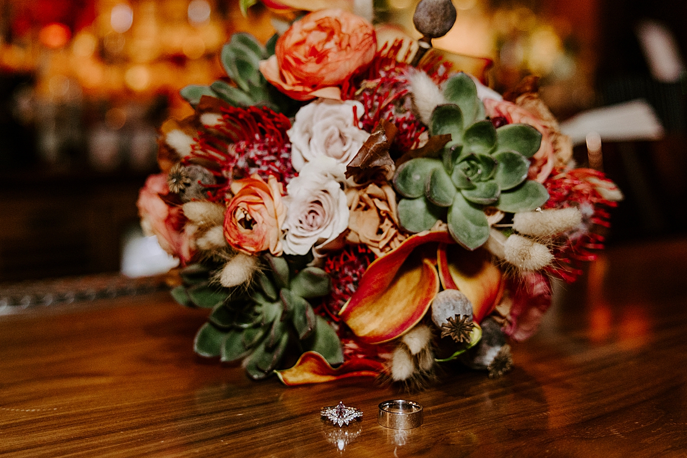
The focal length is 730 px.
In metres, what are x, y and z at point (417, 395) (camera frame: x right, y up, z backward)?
(0.06, -0.13, -0.55)

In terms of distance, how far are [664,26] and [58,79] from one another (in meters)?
2.46

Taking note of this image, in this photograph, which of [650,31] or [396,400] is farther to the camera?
[650,31]

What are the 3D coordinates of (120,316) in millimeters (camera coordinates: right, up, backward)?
(-248, -97, -814)

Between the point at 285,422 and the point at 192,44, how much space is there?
2325 mm

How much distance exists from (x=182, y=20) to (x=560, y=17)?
5.40 feet

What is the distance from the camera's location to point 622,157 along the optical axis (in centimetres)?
125

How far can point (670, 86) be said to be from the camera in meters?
1.71

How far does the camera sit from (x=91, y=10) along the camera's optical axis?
2.50m

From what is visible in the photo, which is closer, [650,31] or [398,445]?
[398,445]

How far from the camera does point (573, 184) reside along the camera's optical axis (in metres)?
0.59

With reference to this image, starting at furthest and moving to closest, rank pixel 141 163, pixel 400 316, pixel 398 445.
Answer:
pixel 141 163 → pixel 400 316 → pixel 398 445

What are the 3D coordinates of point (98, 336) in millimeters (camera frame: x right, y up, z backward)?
(-243, -107, -727)

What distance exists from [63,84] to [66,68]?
0.29ft

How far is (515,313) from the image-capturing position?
1.96ft

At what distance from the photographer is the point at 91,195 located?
2235 millimetres

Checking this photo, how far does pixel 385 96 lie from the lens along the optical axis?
0.57 m

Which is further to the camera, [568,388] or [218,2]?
[218,2]

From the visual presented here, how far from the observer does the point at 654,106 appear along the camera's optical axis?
1.69m

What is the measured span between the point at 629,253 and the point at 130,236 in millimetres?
1583

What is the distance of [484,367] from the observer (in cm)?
59

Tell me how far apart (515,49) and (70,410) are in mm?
2744

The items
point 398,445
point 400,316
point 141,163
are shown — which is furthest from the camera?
point 141,163
